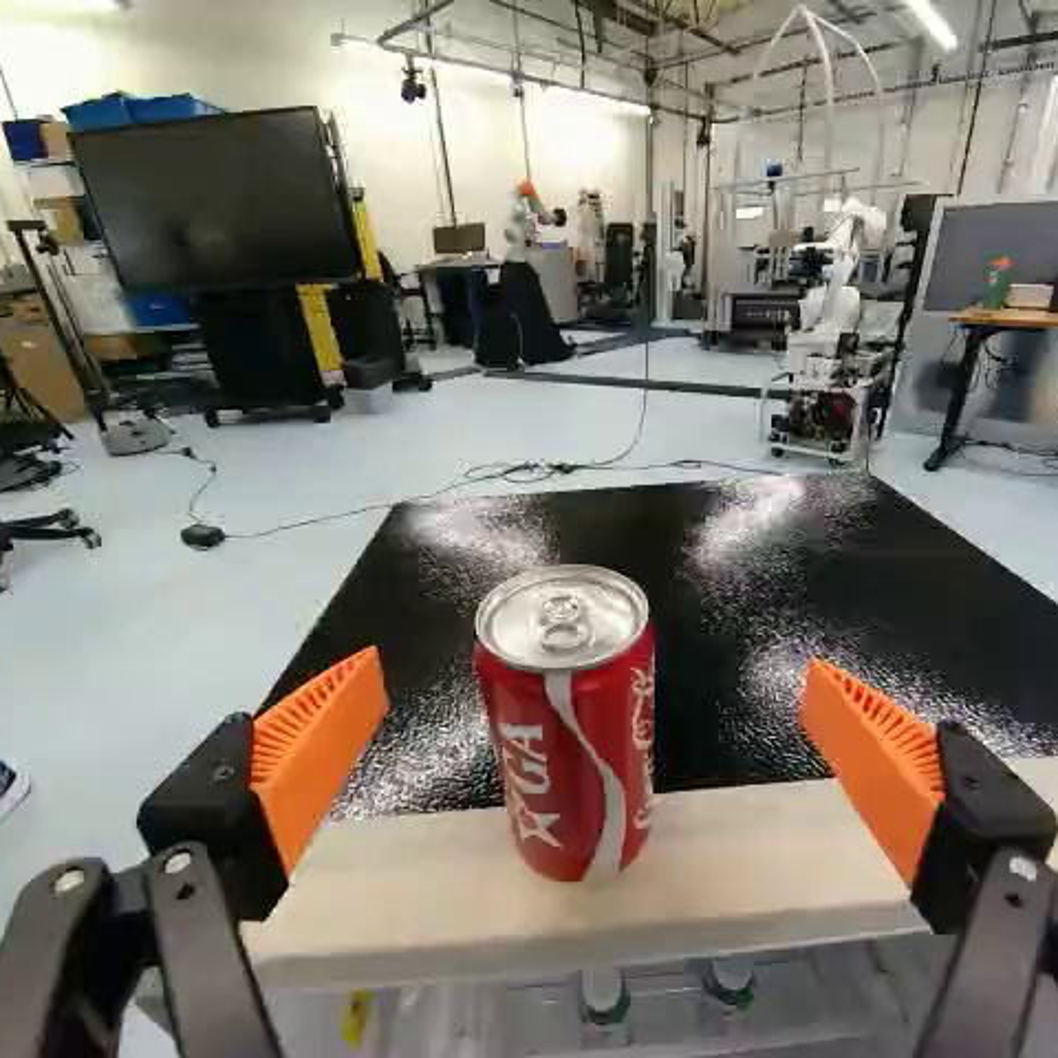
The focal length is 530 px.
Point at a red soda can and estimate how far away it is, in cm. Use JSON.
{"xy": [567, 728], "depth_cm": 15.3}
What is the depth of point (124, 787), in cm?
114.5
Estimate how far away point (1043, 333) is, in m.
2.605
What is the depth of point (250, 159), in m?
2.793
